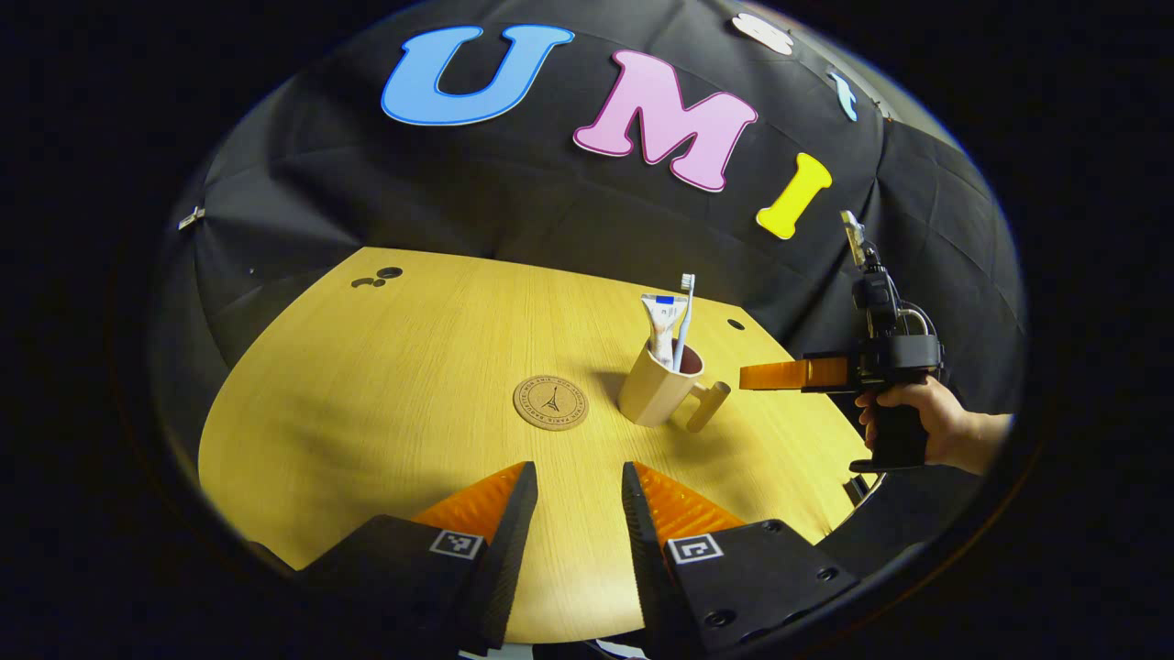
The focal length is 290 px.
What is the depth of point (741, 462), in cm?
31.6
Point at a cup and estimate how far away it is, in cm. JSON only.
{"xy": [655, 394], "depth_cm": 31.4}
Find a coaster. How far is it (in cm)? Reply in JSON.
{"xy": [550, 403], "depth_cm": 33.1}
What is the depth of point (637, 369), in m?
0.325
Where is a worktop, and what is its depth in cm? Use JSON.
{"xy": [385, 385], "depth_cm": 27.5}
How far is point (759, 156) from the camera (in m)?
0.456
